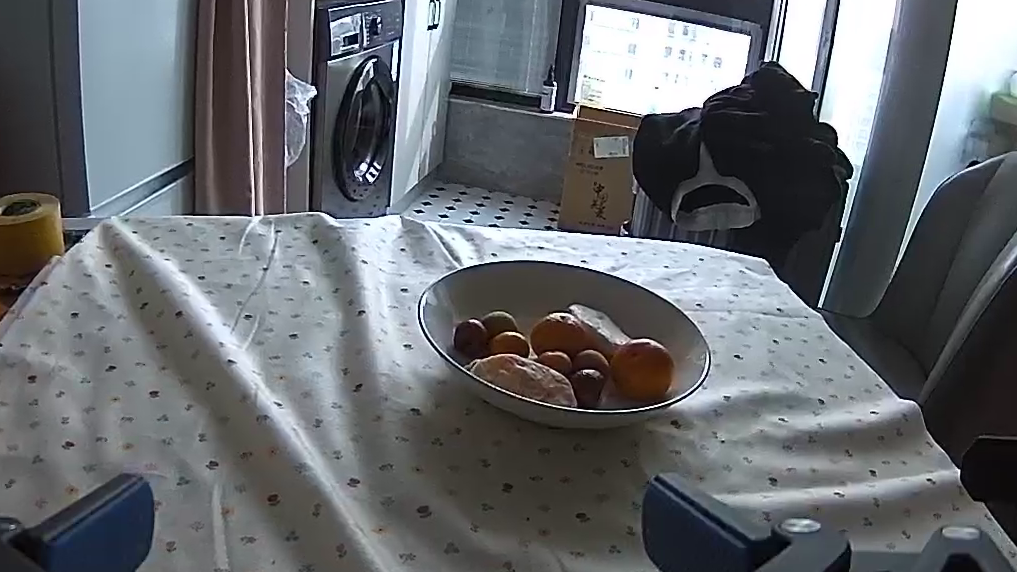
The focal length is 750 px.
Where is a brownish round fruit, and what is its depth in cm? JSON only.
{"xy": [639, 369], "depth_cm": 47.0}
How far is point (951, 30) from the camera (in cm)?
106.9
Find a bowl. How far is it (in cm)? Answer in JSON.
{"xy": [528, 288], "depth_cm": 57.9}
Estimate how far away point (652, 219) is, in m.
1.48
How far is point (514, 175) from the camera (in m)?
3.06
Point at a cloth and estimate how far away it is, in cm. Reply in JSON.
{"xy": [350, 518], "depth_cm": 36.7}
